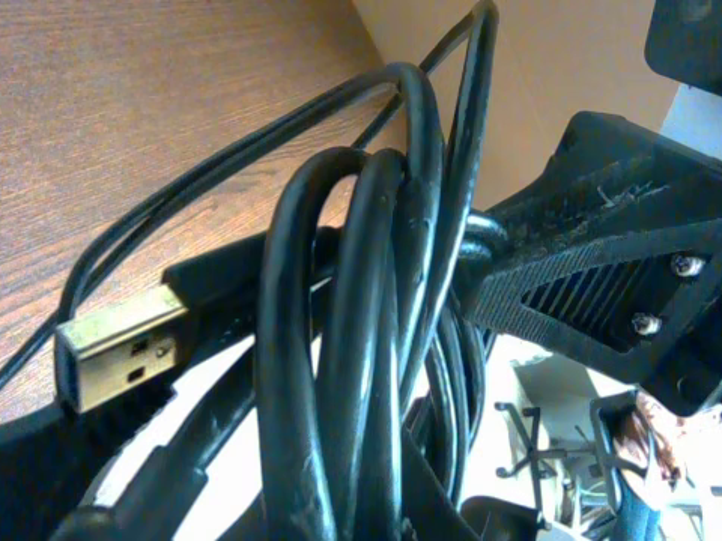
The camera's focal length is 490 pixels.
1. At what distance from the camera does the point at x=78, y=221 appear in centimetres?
34.4
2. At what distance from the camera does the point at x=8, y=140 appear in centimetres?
32.3
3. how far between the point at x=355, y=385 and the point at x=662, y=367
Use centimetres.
12.3
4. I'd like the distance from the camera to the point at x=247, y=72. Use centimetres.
52.7
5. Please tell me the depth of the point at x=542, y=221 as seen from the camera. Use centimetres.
12.7
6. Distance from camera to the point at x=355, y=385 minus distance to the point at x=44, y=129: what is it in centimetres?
-26.9
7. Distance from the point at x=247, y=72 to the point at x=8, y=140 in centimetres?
26.6
